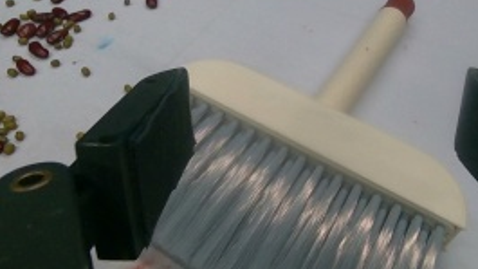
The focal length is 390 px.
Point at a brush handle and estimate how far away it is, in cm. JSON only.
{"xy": [340, 92], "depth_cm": 23.5}
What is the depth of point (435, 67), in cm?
27.8
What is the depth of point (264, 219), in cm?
16.6
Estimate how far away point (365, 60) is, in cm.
25.7
